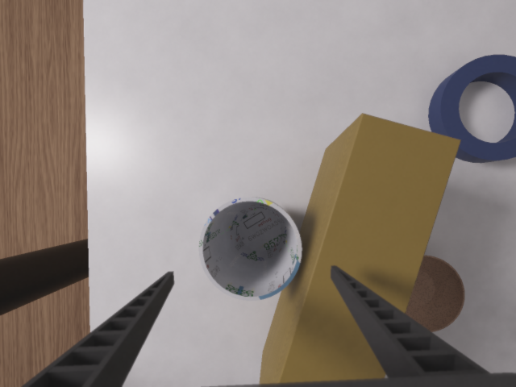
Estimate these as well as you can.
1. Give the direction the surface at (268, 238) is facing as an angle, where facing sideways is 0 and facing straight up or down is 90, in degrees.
90
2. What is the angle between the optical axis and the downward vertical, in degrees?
5
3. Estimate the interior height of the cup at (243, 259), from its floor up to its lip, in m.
0.113
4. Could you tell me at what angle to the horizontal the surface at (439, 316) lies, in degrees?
43
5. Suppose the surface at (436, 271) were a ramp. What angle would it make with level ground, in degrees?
39
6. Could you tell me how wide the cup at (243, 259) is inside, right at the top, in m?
0.076
